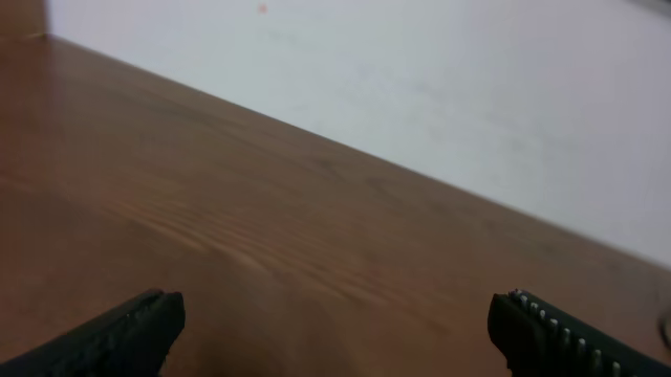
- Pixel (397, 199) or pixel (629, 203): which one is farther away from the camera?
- pixel (629, 203)
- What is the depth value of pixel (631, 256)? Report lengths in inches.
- 25.3 inches
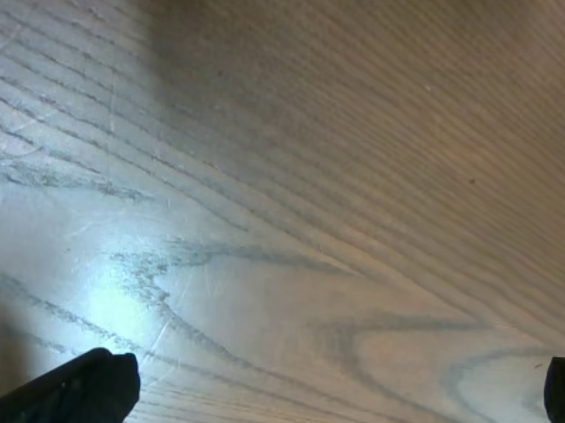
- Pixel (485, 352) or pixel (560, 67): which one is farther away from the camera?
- pixel (485, 352)
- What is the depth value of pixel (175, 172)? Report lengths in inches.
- 7.7 inches
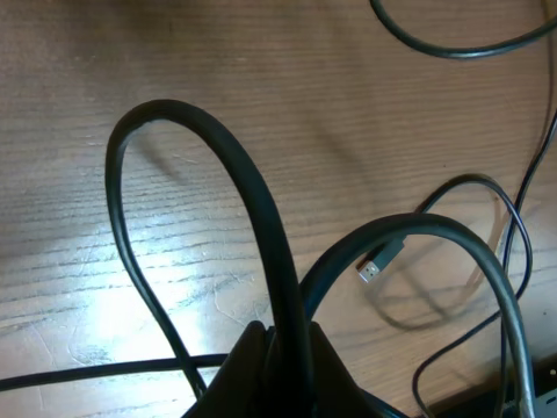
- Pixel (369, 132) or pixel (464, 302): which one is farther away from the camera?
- pixel (464, 302)
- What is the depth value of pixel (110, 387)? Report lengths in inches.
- 9.2 inches
